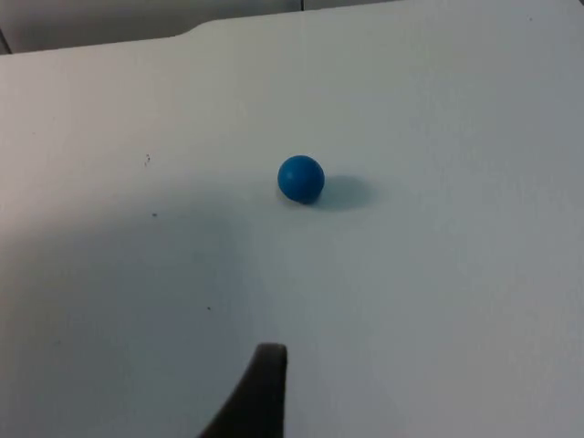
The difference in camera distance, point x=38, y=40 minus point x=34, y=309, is 30.6 cm.
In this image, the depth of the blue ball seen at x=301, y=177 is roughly 49.8 cm.
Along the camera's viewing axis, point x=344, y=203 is 52.4 cm out.
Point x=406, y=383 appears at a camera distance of 41.0 cm.
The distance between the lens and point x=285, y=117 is 60.7 cm.
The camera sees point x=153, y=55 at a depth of 69.3 cm.
